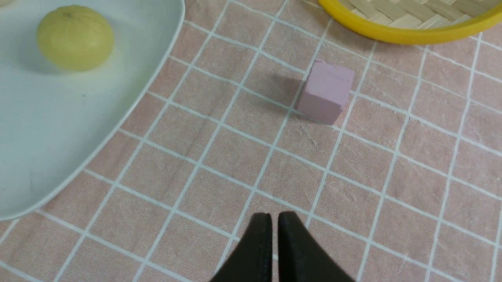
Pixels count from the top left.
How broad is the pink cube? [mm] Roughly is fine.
Around 35 mm across.

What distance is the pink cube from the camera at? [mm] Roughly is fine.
I'd say 278 mm.

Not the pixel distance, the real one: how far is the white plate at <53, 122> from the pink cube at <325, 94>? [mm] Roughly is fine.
Somewhere around 214 mm.

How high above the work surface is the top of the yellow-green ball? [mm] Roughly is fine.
It reaches 44 mm.

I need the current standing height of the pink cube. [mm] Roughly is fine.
Its top is 34 mm up.

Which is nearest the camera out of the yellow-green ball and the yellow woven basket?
The yellow-green ball is nearer.

